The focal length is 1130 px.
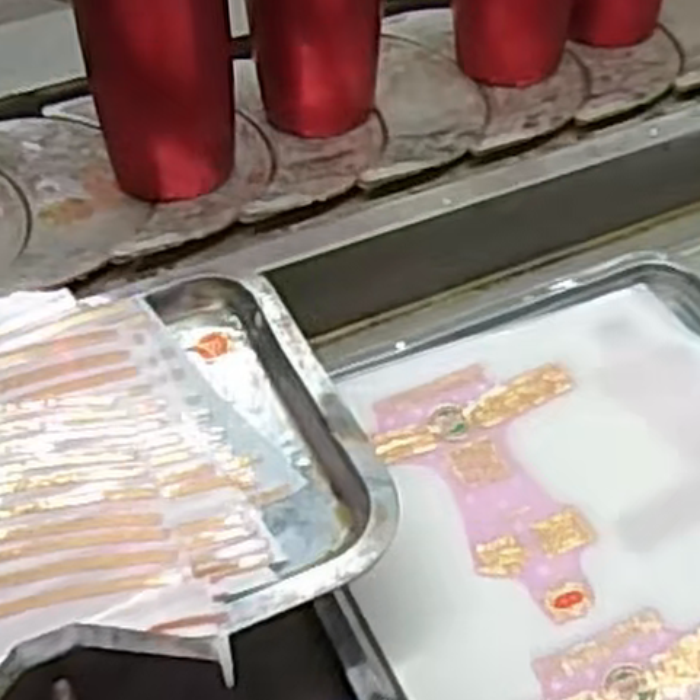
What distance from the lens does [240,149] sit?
2.334ft

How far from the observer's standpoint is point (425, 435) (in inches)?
22.11

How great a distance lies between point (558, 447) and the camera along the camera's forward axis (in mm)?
557

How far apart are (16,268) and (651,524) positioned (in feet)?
1.206

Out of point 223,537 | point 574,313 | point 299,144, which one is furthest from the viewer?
point 299,144

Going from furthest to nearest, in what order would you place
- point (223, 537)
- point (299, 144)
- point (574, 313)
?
1. point (299, 144)
2. point (574, 313)
3. point (223, 537)

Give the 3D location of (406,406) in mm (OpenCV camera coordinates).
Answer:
(29, 28, 574)

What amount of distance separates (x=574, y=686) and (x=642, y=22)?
49.6 centimetres

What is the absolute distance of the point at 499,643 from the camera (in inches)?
19.02

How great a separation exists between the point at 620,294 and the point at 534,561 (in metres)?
0.184

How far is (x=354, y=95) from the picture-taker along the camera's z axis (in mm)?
709

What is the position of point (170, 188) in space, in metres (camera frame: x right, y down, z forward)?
(-0.105, -0.096, 0.665)

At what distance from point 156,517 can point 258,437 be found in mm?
58

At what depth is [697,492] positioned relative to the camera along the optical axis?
0.538 m

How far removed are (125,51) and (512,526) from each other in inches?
12.86

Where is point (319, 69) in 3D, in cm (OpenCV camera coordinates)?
(-1.9, -17.2, 68.1)

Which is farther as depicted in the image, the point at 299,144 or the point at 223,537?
the point at 299,144

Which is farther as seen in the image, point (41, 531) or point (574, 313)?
point (574, 313)

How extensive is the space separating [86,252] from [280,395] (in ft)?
0.597

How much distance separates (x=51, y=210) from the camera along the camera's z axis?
0.675 m

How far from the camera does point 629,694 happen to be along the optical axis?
468 millimetres

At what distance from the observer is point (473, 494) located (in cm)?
53.9
